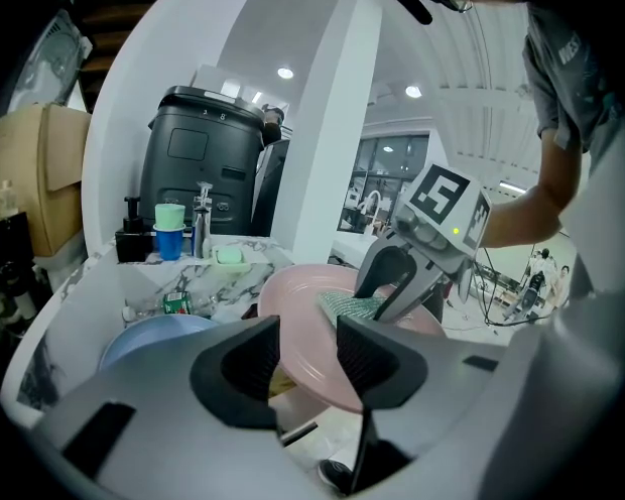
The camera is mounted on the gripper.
Question: What depth does the camera see the black bin seen at (203, 152) at?
Answer: around 48.4 cm

Question: Would you say the surface at (248, 145) sits under 30 cm away from the camera? Write 1 for yes and 0 for no.
Answer: 0

Question: I want to know how far the surface at (192, 252) is from the camera.
Answer: around 31.3 cm

Question: Which is more close to camera, the surface at (350, 204) or the faucet seen at (203, 217)?
Answer: the faucet seen at (203, 217)

Question: How far into the scene is the surface at (228, 311), counting from the camera?
Answer: around 34.9 cm

Question: Estimate the distance that separates the surface at (248, 145) and the black bin seen at (203, 152).
Answer: around 21.4 cm

